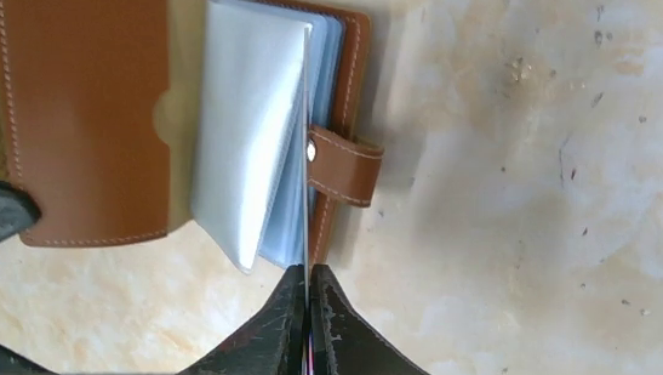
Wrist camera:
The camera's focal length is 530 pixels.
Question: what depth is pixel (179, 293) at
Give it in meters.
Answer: I'd estimate 0.271 m.

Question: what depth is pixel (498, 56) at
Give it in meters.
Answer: I'd estimate 0.168 m.

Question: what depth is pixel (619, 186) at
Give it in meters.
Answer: I'd estimate 0.158 m.

